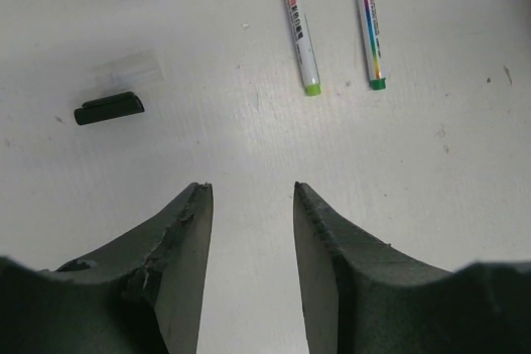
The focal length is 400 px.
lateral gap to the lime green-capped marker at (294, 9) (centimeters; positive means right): 2.6
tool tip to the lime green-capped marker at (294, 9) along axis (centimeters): 15.1
